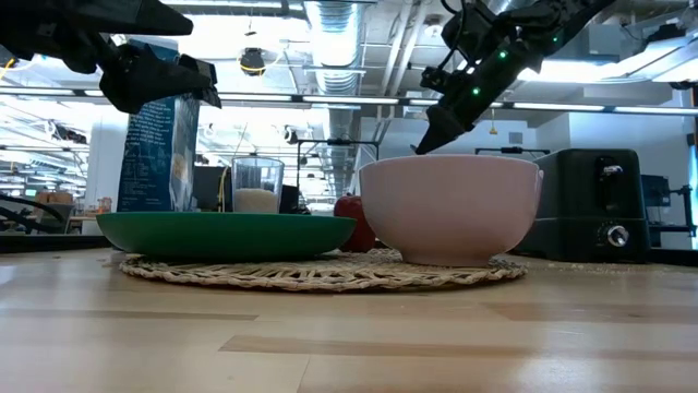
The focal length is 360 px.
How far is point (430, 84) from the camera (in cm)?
53.9
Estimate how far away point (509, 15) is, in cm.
48.8
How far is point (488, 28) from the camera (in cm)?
51.3
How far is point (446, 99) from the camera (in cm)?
54.8
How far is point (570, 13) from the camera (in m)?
0.46
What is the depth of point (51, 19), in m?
0.27
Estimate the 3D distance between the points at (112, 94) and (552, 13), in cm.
52.3
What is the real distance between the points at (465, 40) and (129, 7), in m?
0.44
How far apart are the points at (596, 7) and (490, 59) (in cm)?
14.1
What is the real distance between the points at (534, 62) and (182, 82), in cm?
43.8
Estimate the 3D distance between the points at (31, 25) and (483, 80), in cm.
50.1
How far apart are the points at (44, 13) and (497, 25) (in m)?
0.51
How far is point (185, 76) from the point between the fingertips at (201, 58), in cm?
4.4
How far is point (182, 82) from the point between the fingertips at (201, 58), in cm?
4.6
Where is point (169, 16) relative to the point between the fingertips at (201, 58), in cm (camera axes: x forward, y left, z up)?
-4.6, 0.4, 1.3
